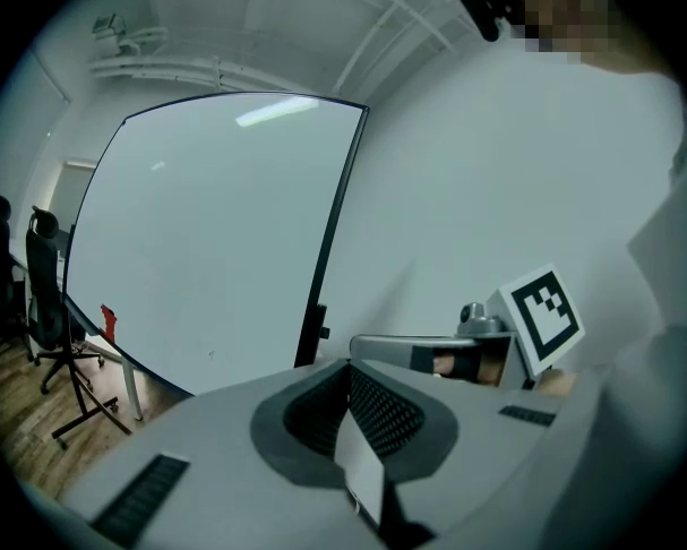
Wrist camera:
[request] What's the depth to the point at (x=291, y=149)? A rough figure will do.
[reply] 0.35m
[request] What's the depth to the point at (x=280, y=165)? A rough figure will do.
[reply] 0.34m
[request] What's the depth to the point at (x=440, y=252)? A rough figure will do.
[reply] 0.64m
